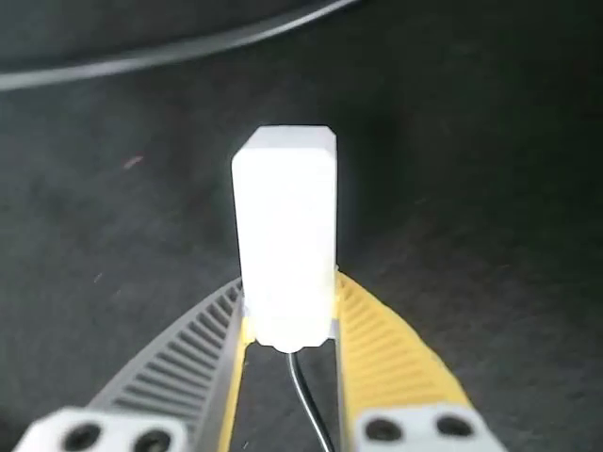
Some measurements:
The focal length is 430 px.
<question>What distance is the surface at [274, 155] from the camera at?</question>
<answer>It's 9.2 cm away.</answer>
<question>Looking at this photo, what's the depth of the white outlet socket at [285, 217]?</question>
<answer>Around 9.7 cm.</answer>
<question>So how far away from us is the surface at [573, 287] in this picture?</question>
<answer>Roughly 12.6 cm.</answer>
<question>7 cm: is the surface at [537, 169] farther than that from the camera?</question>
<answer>Yep.</answer>
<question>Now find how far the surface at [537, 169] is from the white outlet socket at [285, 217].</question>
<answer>6.8 cm or so.</answer>
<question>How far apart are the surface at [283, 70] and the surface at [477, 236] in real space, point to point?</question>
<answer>Just about 7.0 cm.</answer>
